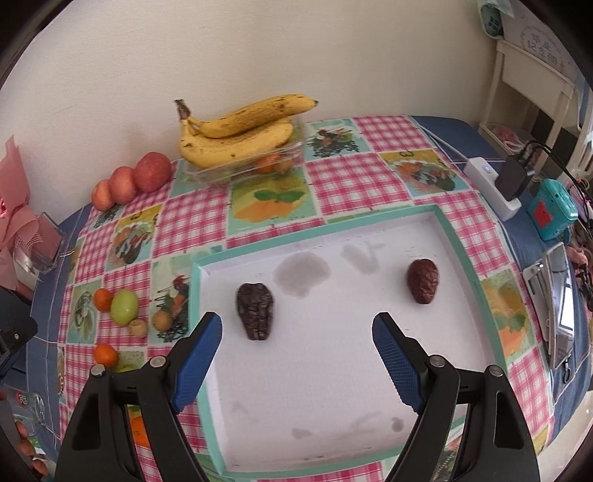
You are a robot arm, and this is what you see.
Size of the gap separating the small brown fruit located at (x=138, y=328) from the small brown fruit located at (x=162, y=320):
2.1 cm
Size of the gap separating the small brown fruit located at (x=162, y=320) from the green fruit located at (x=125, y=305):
4.0 cm
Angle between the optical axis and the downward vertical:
36°
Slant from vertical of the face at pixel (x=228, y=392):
87°
